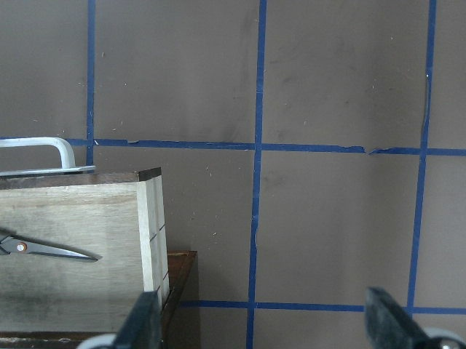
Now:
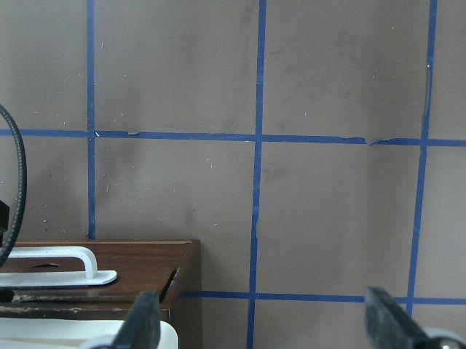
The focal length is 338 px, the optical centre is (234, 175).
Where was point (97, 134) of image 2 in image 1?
[96, 142]
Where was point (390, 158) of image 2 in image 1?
[390, 167]
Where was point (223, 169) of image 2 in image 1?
[223, 178]
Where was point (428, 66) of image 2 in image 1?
[427, 76]
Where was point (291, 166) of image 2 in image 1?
[291, 175]
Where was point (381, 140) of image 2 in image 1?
[380, 149]
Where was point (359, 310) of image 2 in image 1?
[359, 319]
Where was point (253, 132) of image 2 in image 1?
[253, 141]
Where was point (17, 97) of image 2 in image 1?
[17, 105]
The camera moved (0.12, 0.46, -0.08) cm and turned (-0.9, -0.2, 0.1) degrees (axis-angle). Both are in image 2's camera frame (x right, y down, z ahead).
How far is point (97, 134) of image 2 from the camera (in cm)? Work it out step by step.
Match in image 1: (96, 142)
Lens distortion: small
Without the rotation = (96, 142) rotated by (0.9, 0.2, -0.1) degrees = (97, 137)
Disparity in y = 137 - 134 = 3 px, too small to triangulate
Estimated depth ≈ 49.3 cm
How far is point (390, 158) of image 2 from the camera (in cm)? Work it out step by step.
Match in image 1: (390, 167)
Lens distortion: small
Without the rotation = (390, 167) rotated by (0.9, 0.2, -0.1) degrees = (391, 161)
Disparity in y = 161 - 158 = 3 px, too small to triangulate
Estimated depth ≈ 48.8 cm
